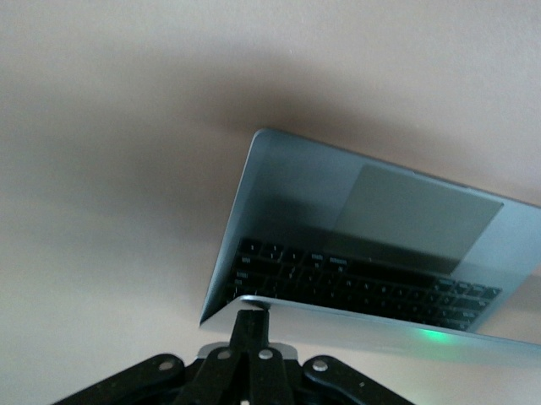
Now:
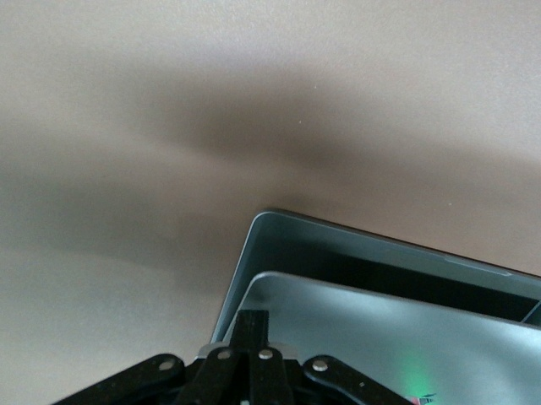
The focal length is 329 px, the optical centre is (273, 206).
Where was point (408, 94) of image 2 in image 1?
[379, 26]
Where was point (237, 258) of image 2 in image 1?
[242, 174]
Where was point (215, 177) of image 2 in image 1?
[222, 100]
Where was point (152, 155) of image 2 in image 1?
[171, 81]
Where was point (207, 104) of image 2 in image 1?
[215, 35]
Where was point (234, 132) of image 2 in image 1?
[237, 60]
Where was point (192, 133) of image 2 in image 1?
[203, 61]
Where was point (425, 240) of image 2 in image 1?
[398, 158]
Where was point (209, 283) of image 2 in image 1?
[218, 197]
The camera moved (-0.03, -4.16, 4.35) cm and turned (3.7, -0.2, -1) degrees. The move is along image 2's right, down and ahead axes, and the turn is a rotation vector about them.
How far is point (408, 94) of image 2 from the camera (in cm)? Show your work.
In image 1: (379, 26)
Lens distortion: small
With the camera's turn undone = (379, 26) rotated by (-3.7, 0.2, 1) degrees = (380, 54)
Parallax in y = 54 - 94 = -40 px
Pixels from centre = 54 - 206 = -152 px
Depth = (focal length * move down - pixels from centre * move ahead) / parallax = (329 * (-4.16) - (-152) * 4.35) / (-40) = (-1368.64 - (-661.2)) / (-40) = -707.44 / (-40) = 17.7 cm
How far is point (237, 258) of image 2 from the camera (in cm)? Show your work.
In image 1: (242, 174)
Lens distortion: small
With the camera's turn undone = (242, 174) rotated by (-3.7, 0.2, 1) degrees = (244, 195)
Parallax in y = 195 - 258 = -63 px
Pixels from centre = 195 - 206 = -11 px
Depth = (focal length * move down - pixels from centre * move ahead) / parallax = (329 * (-4.16) - (-11) * 4.35) / (-63) = (-1368.64 - (-47.85)) / (-63) = -1320.79 / (-63) = 21.0 cm
